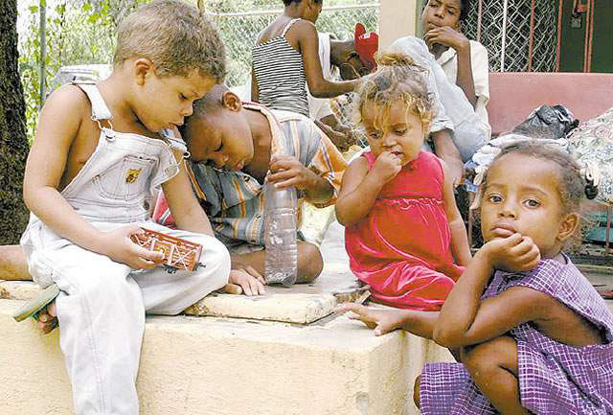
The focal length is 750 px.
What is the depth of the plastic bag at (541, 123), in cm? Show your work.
Edge pixels: (519, 123), (576, 127)
True span ~ 34.8 cm
Apparent span = sqrt((576 - 519)**2 + (127 - 123)**2) = 57 px
Distance = focal length * true span / apparent span = 750 * 34.8 / 57 = 457.9 cm
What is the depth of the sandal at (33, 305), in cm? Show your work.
Edge pixels: (16, 322), (58, 288)
True span ~ 14.8 cm
Apparent span = sqrt((58 - 16)**2 + (322 - 288)**2) = 54 px
Distance = focal length * true span / apparent span = 750 * 14.8 / 54 = 205.6 cm
